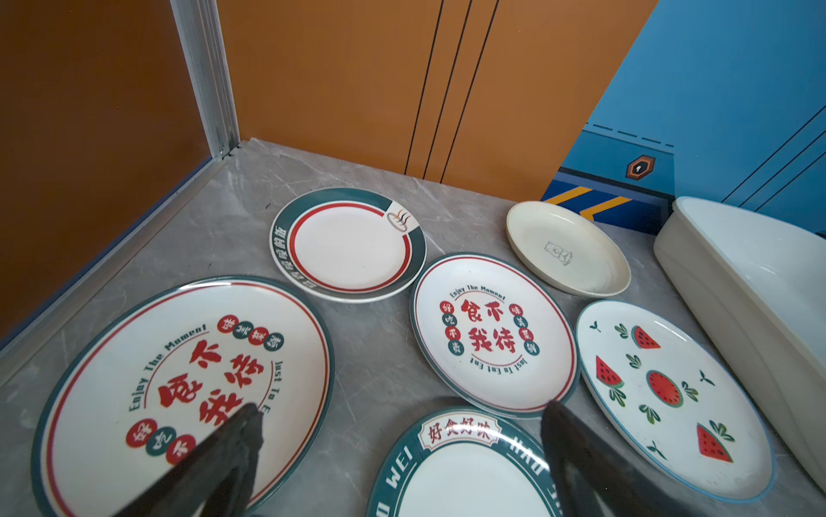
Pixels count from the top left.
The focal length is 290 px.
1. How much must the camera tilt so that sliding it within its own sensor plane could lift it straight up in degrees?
44 deg
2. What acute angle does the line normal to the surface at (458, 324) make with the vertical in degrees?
2 deg
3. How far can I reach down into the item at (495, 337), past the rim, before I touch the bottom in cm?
1.8 centimeters
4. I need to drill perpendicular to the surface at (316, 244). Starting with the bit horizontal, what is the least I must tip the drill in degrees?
85 deg
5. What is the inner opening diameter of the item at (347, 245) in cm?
18.4 centimeters
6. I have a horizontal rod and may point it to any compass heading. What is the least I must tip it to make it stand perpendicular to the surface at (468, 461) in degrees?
89 deg
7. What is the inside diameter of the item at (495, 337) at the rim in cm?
18.6 centimeters
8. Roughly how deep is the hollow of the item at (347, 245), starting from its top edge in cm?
1.9 centimeters
